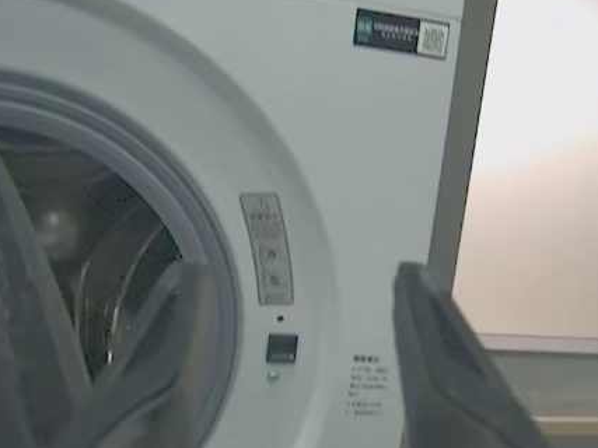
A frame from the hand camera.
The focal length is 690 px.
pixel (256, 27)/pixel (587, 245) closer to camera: pixel (256, 27)
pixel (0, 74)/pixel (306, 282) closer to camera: pixel (0, 74)
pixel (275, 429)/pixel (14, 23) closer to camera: pixel (14, 23)
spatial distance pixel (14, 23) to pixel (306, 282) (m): 0.25
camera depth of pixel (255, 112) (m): 0.45
